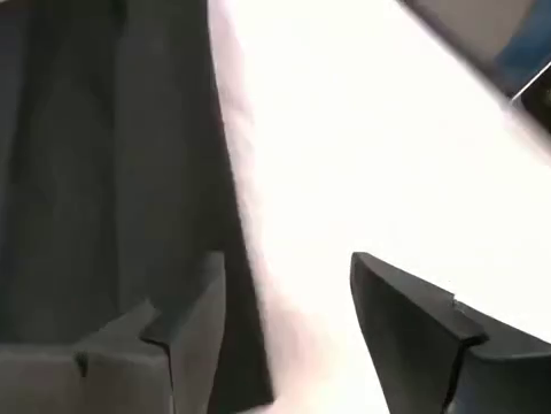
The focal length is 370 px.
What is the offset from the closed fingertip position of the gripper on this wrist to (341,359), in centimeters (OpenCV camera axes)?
(2.1, 4.0, 3.7)

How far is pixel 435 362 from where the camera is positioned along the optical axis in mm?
69

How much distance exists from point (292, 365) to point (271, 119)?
11.3cm

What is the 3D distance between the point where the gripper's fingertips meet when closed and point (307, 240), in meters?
0.055

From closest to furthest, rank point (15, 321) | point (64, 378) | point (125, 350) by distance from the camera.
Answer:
point (64, 378) < point (125, 350) < point (15, 321)

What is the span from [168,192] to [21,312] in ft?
0.260

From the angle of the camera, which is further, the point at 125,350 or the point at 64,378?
the point at 125,350

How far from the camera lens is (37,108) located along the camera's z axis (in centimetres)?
18.5

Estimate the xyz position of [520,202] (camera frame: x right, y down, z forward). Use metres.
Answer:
(0.106, -0.002, 0.165)

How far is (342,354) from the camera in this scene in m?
0.147

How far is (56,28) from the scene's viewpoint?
0.202m

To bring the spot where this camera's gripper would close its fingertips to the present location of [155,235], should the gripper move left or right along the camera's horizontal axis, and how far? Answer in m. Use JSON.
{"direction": "left", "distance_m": 0.058}

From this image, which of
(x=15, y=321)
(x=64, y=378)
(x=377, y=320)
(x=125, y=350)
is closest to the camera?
(x=64, y=378)

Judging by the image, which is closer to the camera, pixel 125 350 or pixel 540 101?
pixel 125 350

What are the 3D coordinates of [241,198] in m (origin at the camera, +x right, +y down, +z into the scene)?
(-0.016, -0.004, 0.171)

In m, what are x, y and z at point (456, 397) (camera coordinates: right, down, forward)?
(0.030, 0.032, 0.063)

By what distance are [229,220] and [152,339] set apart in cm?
10.8

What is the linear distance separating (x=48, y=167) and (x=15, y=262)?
0.154 ft

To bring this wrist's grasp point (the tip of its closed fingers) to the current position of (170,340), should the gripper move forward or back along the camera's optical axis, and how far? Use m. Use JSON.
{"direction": "back", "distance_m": 0.050}

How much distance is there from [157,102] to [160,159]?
0.104 feet

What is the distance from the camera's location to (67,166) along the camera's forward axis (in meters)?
0.174

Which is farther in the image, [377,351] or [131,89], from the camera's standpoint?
[131,89]

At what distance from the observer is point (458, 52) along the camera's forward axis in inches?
7.62

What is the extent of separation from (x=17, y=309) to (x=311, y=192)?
0.447ft

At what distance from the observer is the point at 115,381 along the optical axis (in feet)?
0.135

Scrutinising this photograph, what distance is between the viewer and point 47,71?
19.3 centimetres

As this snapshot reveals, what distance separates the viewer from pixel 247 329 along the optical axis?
15.0cm
